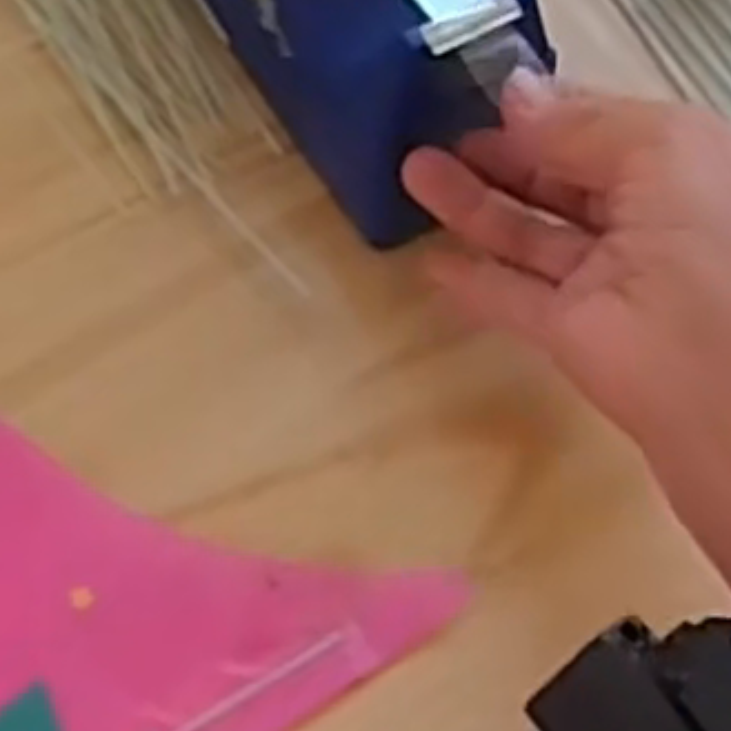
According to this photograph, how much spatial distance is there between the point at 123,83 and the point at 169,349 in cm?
10.6

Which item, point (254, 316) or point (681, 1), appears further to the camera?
point (681, 1)

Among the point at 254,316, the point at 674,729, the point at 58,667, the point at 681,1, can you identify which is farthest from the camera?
the point at 681,1

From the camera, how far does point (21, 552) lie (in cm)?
48.1

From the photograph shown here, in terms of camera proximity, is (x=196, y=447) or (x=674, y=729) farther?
(x=196, y=447)

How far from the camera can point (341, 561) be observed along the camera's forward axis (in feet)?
1.589

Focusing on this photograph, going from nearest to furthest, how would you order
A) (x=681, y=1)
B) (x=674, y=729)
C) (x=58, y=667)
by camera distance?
(x=674, y=729) < (x=58, y=667) < (x=681, y=1)

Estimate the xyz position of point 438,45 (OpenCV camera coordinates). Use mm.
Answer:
(22, -94, 454)

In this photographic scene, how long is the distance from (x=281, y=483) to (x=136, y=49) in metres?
0.172

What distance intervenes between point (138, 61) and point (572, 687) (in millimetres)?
300

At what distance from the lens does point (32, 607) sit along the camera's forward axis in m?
0.471

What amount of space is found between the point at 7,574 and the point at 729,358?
0.764 feet

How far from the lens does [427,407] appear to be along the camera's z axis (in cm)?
50.4

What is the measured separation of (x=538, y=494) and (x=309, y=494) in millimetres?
72

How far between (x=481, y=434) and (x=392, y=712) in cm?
9.1

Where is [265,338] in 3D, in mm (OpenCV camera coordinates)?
(-33, -9, 511)

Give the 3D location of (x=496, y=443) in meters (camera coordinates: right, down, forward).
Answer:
(0.041, 0.024, 0.502)

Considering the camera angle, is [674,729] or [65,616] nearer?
[674,729]

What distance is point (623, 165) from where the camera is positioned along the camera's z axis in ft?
1.324

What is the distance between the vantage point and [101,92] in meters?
0.550

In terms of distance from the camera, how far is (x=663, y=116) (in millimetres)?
404

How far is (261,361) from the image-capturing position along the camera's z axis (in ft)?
1.667

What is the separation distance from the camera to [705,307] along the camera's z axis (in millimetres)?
369
